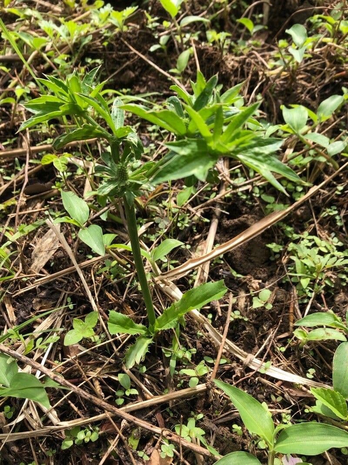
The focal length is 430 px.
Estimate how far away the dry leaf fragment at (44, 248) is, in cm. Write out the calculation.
Edges: (55, 234), (29, 269)
Physical span ≈ 5.2 cm
Span in the image = √((55 − 29)² + (269 − 234)²) = 44 px
Distance from the camera = focal length × physical span / span in the image = 430 × 5.2 / 44 = 50.8 cm
